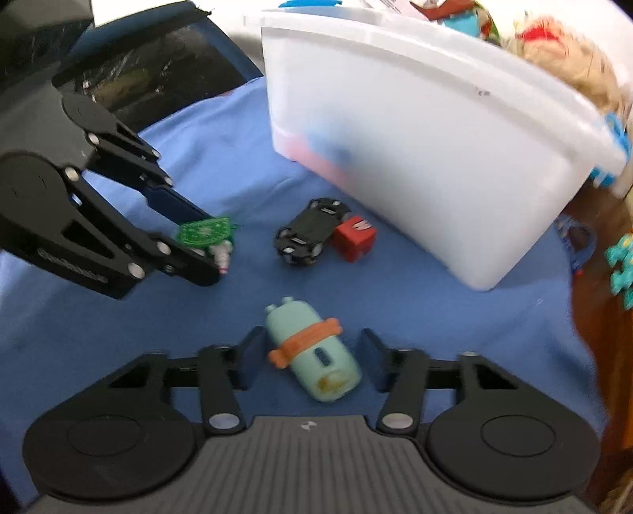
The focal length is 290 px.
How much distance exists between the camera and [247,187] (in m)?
0.234

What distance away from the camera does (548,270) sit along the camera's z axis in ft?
0.647

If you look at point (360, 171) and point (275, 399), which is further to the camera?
point (360, 171)

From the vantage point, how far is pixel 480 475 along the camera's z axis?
34 millimetres

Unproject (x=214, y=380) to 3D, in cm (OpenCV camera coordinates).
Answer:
(-2.8, 3.3, 7.6)

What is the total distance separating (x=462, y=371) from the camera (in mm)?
75

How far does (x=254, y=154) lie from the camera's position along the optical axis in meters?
0.262

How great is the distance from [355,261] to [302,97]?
0.124 m

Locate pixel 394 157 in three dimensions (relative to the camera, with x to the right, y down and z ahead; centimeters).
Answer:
(4.9, -6.6, 16.5)

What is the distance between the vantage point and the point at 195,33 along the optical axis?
1.635ft

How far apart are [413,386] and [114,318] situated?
0.588 feet

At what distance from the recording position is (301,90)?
0.603 ft

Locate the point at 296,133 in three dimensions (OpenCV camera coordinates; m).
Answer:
(-0.015, -0.107, 0.222)

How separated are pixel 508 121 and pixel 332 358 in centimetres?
13.8

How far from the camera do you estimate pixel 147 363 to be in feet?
0.246

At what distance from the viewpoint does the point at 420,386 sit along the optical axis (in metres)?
0.074

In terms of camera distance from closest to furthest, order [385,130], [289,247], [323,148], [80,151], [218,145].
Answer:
[80,151] → [385,130] → [289,247] → [323,148] → [218,145]

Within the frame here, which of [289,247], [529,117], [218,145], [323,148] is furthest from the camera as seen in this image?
[218,145]

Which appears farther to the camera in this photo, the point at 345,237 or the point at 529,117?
the point at 345,237

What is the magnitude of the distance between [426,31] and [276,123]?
182mm

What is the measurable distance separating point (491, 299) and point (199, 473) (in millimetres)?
200

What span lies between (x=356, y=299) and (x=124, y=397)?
142mm
